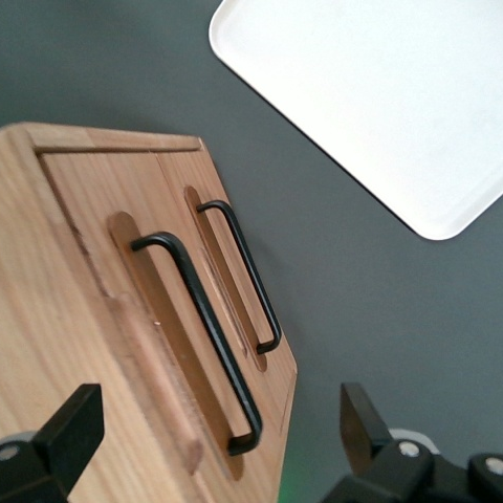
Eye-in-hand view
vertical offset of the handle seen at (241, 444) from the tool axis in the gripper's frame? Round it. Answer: 4 in down.
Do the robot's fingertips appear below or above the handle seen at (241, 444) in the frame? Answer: Above.
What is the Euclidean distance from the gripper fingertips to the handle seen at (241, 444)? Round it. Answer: 6 in.
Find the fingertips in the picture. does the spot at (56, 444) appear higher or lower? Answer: Lower.
